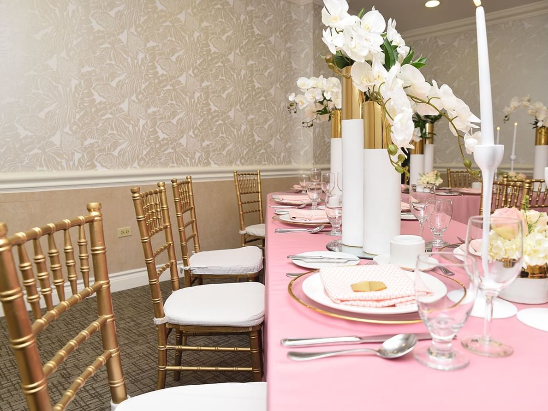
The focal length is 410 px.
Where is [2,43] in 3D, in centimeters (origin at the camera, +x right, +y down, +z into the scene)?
(-174, -104, 262)

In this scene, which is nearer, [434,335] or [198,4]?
[434,335]

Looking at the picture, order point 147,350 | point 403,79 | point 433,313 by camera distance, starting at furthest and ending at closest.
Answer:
point 147,350, point 403,79, point 433,313

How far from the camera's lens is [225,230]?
407 cm

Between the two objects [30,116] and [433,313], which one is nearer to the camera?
[433,313]

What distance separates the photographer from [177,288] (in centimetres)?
176

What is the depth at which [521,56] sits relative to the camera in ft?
16.6

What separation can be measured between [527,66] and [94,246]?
570cm

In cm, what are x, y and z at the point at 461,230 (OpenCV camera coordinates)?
(73, 10, 159)

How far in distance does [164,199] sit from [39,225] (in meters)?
1.68

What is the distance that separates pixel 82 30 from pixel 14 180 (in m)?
1.17

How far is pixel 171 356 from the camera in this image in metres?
2.22

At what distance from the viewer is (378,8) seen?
514 centimetres

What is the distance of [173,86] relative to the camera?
353cm

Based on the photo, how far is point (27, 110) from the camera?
2.76 m

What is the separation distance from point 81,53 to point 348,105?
2.48 meters

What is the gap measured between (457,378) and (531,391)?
0.09 metres

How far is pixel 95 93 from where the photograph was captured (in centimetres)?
307

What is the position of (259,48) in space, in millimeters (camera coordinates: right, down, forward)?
(-155, -1624, 4220)

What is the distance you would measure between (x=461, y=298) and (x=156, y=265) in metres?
3.36

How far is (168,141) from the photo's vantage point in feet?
11.6

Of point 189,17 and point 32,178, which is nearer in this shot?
point 32,178

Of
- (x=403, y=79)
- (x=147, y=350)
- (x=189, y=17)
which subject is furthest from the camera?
(x=189, y=17)
